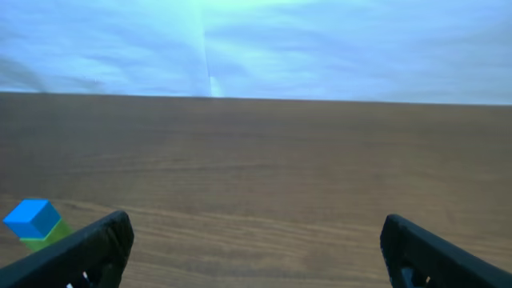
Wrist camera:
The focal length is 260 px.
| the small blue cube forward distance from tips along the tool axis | 103 mm |
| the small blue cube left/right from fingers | left 208 mm |
